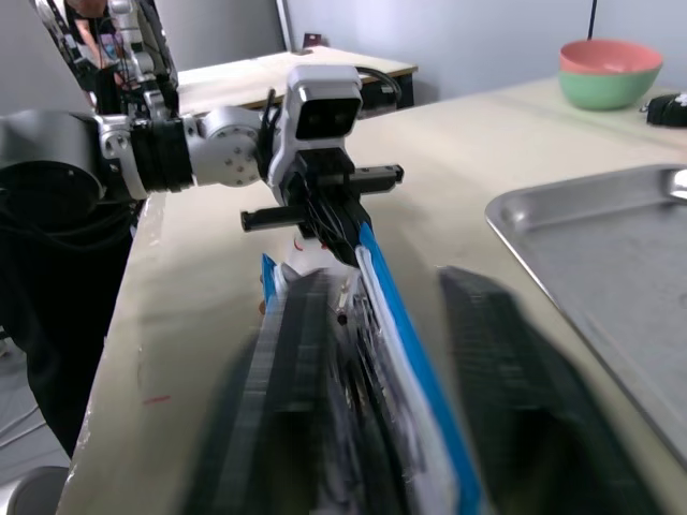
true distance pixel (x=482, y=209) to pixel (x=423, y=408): 0.330 m
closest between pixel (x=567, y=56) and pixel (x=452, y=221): pixel (x=452, y=221)
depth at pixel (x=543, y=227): 0.357 m
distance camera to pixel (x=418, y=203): 0.429 m
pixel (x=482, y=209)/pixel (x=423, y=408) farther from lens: pixel (x=482, y=209)
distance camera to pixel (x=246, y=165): 0.351 m
